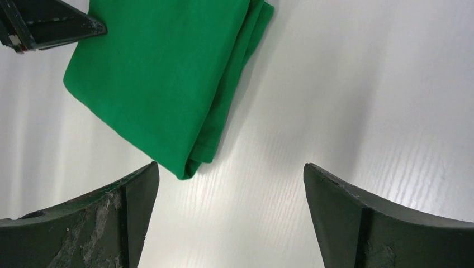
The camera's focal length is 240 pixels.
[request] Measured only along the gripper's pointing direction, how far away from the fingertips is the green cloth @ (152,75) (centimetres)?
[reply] about 14.6 centimetres
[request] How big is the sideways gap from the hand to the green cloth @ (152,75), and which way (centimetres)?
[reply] left 9.1 centimetres
